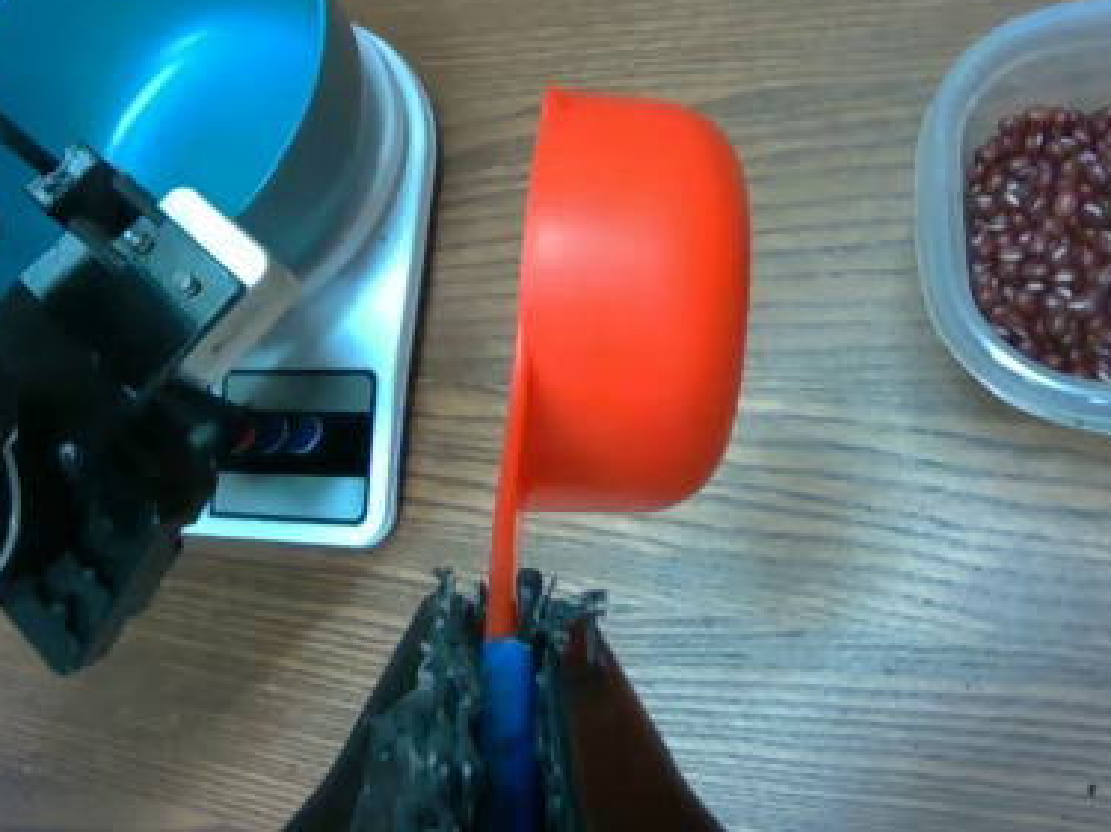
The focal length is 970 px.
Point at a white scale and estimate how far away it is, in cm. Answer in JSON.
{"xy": [312, 478], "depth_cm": 35.1}
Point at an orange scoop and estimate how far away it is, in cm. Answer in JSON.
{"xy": [635, 259], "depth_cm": 10.3}
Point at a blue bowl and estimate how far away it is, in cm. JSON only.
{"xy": [161, 45], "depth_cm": 39.8}
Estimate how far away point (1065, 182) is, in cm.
27.3
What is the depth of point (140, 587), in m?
0.265
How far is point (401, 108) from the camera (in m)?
0.380
